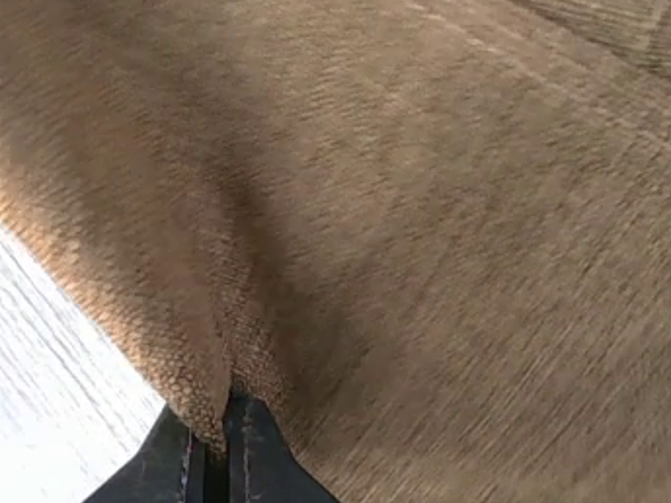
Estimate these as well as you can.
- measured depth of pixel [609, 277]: 5 inches
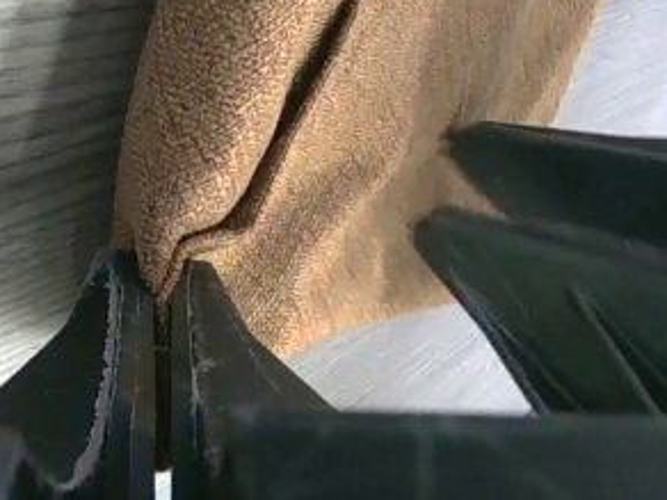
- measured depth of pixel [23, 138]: 5 inches
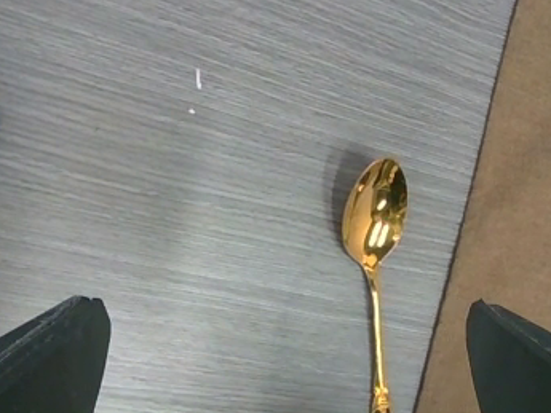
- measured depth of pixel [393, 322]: 15 inches
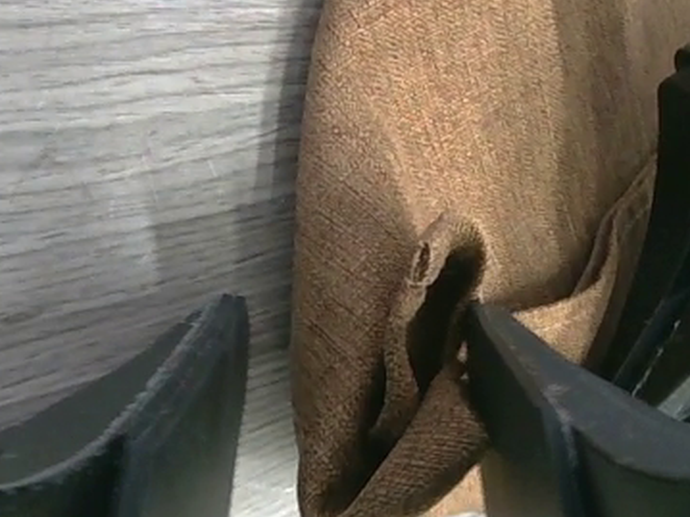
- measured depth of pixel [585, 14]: 8 inches
